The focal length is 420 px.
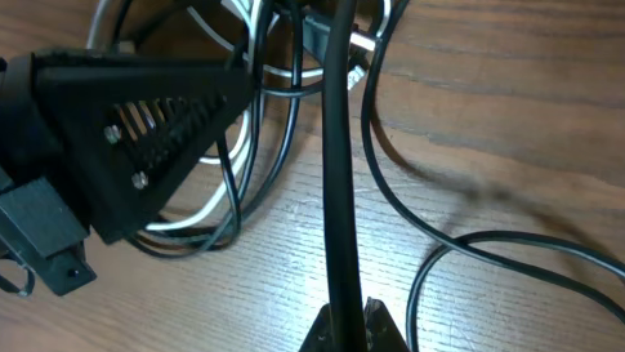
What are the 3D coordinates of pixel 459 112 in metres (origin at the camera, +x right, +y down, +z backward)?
(0.071, -0.030, -0.198)

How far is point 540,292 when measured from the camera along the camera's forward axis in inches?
7.81

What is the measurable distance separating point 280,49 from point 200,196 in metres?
0.103

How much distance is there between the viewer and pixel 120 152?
16.7 cm

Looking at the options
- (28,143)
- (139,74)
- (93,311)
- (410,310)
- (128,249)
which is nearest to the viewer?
(28,143)

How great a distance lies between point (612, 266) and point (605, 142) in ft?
0.189

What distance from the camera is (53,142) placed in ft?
0.470

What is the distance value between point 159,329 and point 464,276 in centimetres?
21.6

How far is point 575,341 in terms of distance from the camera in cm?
19.6

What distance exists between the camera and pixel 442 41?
0.195 metres

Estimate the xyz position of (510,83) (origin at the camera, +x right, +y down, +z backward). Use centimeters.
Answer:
(9.1, -4.3, -18.7)

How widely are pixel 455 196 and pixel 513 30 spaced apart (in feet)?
0.266

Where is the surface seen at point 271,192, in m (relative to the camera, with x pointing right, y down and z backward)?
(-0.023, 0.010, -0.245)

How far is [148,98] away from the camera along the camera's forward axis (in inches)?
6.63

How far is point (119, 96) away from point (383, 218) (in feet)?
0.446

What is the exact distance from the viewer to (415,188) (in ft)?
0.698

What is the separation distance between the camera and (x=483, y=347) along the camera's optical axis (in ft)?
0.704

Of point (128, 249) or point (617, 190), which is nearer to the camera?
point (617, 190)

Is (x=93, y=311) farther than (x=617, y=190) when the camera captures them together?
Yes

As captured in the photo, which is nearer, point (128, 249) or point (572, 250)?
point (572, 250)

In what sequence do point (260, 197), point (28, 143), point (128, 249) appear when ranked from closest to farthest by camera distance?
point (28, 143) < point (260, 197) < point (128, 249)

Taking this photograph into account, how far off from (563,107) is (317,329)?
0.162 meters

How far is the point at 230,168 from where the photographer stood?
0.232m
